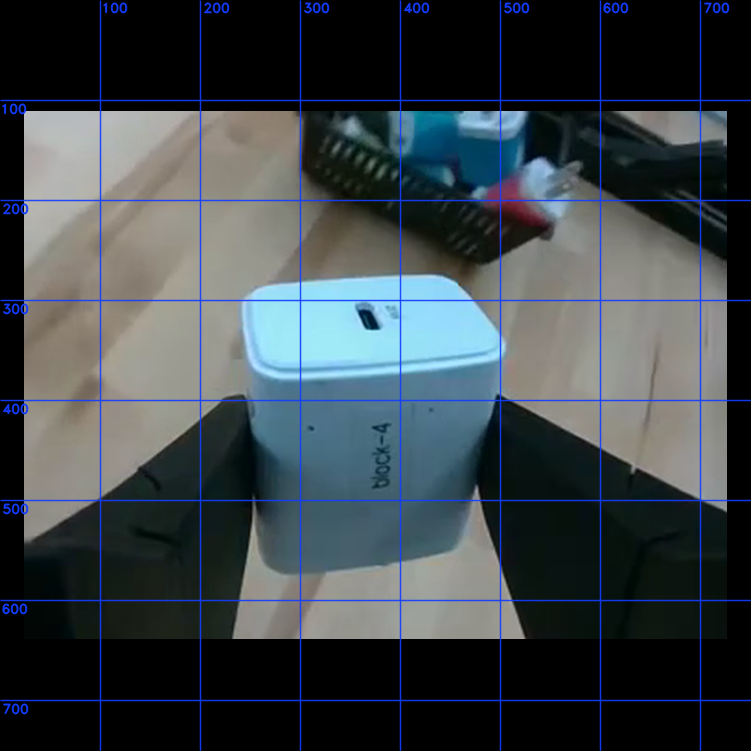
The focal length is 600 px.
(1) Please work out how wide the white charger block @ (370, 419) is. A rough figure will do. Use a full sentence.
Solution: For the white charger block @ (370, 419), the width is 4 centimetres.
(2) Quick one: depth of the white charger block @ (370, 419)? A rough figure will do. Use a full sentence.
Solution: Measured from the camera, the white charger block @ (370, 419) is 8 centimetres away.
